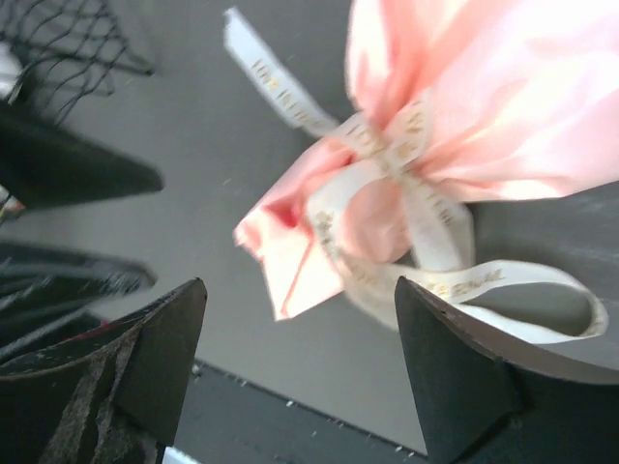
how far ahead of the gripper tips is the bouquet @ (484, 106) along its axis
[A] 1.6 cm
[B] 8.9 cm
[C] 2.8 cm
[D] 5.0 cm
B
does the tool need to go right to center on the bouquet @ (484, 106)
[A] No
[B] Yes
B
